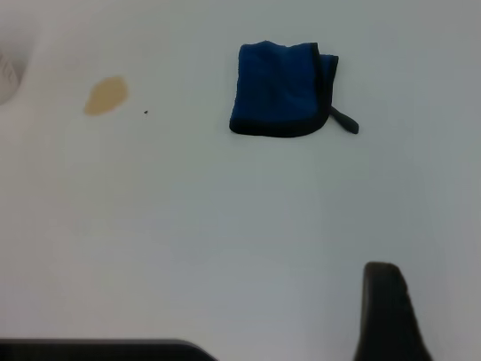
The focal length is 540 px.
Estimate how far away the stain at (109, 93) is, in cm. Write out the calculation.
True span ≈ 5.1 cm
Edges: (84, 106), (126, 85)
Span in the image = sqrt((126 - 84)^2 + (106 - 85)^2) = 47 px
Depth = focal length * true span / span in the image = 540 * 5.1 / 47 = 58.6 cm
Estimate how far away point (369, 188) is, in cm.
53.1
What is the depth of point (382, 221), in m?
0.511
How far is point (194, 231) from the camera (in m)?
0.516
